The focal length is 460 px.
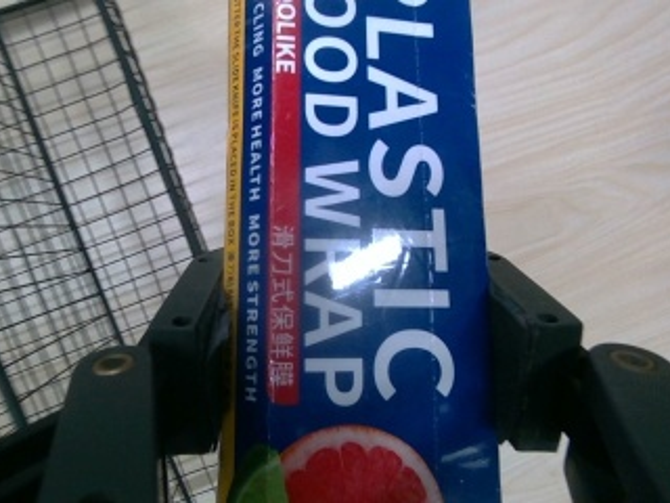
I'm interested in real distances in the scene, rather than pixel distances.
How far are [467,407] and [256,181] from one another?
5.5 centimetres

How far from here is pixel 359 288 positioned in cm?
8.1

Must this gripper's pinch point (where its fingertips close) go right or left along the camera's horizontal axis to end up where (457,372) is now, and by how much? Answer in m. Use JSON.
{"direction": "right", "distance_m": 0.020}

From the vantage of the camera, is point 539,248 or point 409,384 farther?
point 539,248

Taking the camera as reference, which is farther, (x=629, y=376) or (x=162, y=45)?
(x=162, y=45)

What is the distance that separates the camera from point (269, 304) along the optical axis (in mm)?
77

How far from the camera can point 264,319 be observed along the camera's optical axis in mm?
77

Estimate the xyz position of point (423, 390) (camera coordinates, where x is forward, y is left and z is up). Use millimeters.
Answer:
(80, -15, -24)

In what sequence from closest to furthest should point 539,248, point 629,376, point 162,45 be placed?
point 629,376 → point 162,45 → point 539,248

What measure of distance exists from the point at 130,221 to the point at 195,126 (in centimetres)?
7.2

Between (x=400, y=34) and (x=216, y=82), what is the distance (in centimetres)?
21.8

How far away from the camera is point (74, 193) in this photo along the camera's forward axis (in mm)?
269

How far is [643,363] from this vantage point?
0.071m

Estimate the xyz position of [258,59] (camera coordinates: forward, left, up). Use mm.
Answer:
(87, 15, 37)

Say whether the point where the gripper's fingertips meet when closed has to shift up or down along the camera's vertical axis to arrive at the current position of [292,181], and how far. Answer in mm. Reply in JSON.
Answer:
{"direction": "up", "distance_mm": 20}

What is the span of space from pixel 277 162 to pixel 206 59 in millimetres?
237

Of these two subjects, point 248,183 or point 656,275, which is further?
point 656,275

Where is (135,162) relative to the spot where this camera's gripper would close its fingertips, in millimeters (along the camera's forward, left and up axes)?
(163, 127, 64)

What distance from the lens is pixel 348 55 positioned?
0.091 m

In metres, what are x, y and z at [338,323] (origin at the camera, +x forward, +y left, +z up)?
(0.079, 0.000, -0.013)

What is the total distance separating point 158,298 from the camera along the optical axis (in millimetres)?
283

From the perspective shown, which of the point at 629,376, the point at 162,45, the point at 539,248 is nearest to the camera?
the point at 629,376

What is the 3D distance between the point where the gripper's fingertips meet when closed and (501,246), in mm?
237

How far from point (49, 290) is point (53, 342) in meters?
0.034

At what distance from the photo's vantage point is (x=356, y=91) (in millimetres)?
89

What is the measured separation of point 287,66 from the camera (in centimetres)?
8.7
